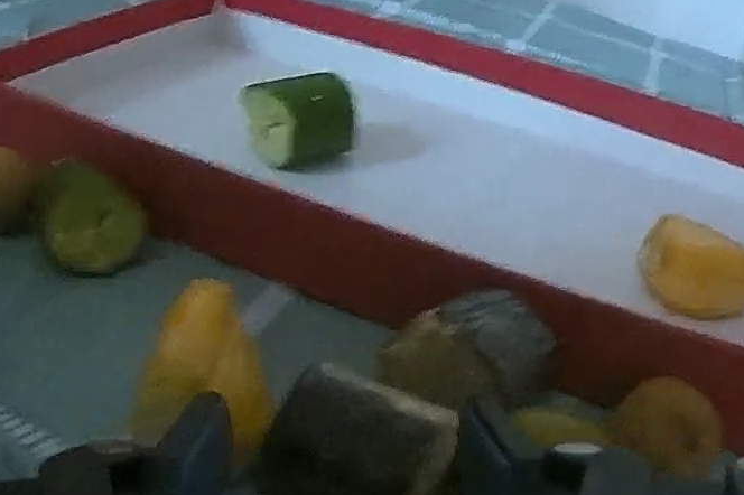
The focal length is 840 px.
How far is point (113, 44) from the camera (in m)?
0.365
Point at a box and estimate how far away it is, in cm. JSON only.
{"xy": [491, 167], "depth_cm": 35.0}
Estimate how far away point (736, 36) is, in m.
0.770
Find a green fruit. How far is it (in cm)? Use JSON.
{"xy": [92, 227], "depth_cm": 23.7}
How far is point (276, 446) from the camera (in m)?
0.166
